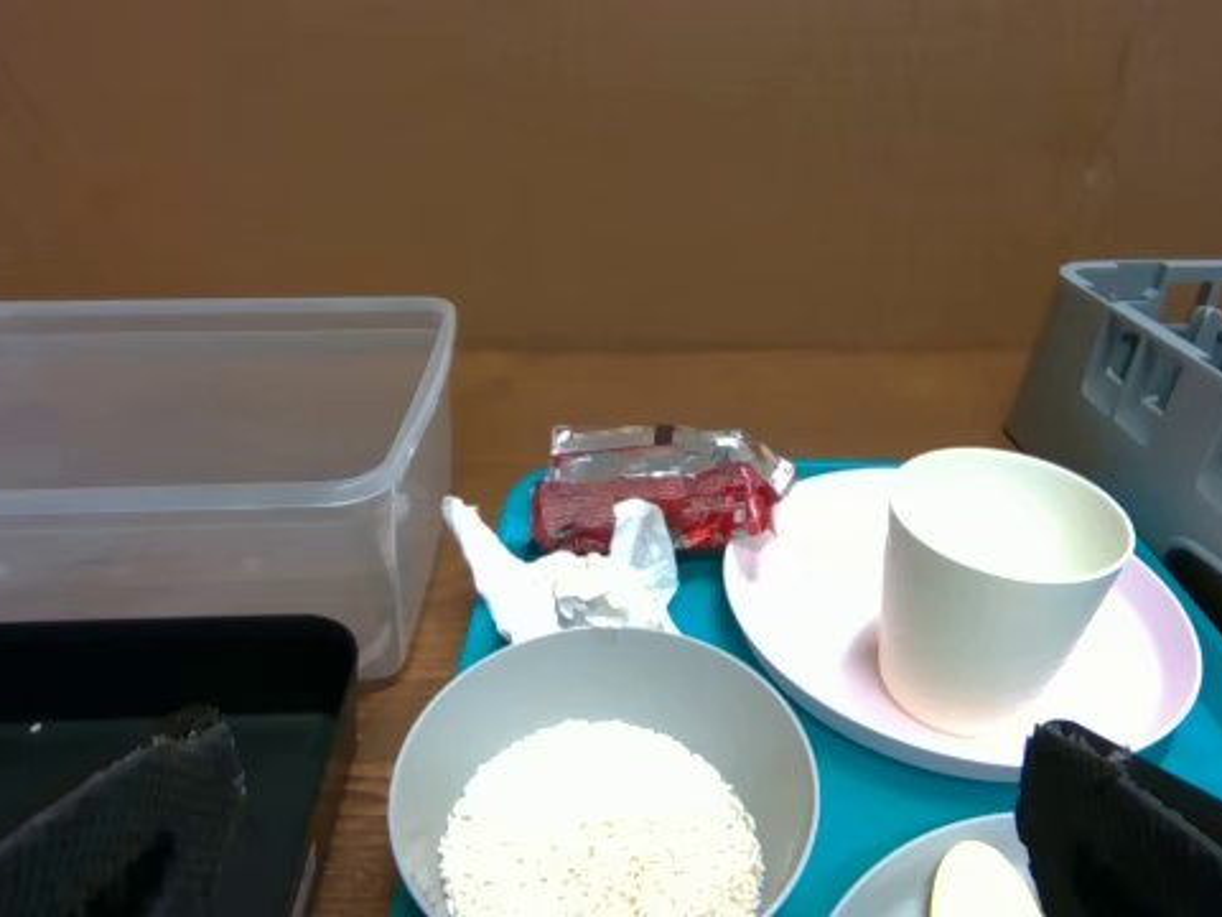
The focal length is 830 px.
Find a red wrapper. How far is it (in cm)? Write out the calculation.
Location: (706, 472)
Edges: (534, 491), (789, 485)
Apparent size = √((789 - 534)² + (491 - 485)²) = 255 px
Real size ≈ 11.5 cm
Depth = focal length × real size / apparent size = 830 × 11.5 / 255 = 37.4 cm
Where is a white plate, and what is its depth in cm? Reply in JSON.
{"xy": [808, 571], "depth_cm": 37.5}
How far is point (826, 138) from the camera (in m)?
0.55
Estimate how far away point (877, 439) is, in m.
0.51
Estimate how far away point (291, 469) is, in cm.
45.5
